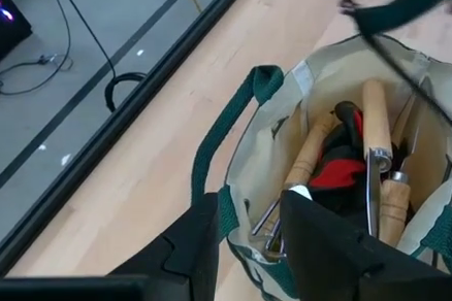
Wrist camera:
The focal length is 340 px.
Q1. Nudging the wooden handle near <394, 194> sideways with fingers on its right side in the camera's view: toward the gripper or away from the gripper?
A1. Toward the gripper.

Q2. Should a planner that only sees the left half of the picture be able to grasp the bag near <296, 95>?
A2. No.

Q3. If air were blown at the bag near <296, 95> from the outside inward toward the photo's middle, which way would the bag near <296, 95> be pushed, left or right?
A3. Left.

